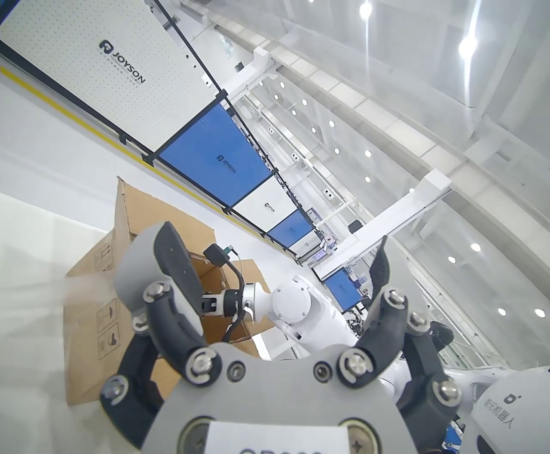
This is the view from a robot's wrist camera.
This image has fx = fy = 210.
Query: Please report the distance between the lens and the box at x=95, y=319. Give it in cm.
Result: 28.6
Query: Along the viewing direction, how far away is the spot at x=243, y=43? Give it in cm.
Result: 661.1
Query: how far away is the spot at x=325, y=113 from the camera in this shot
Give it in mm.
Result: 6525
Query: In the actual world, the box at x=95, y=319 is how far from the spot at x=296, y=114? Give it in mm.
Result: 8421
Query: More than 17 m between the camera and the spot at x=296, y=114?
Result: no
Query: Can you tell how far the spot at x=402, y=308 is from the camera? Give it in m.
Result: 0.075
